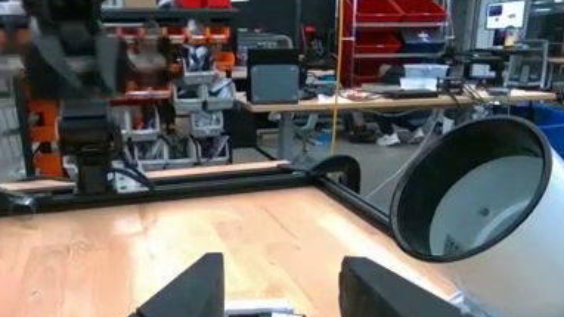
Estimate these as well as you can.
the spot at pixel (127, 64) distance from lens = 44.0 centimetres
the spot at pixel (176, 213)/the spot at pixel (129, 114) farther from lens = the spot at pixel (129, 114)
measured depth of the spot at pixel (535, 173) = 34.2 centimetres
estimated depth of the spot at pixel (545, 28) = 542.8 centimetres
the spot at pixel (369, 285) depth (from camera) = 8.7 centimetres
depth to the spot at pixel (46, 19) = 42.5 centimetres
point-to-point distance the spot at pixel (127, 64)–the spot at pixel (535, 173) = 34.5 centimetres
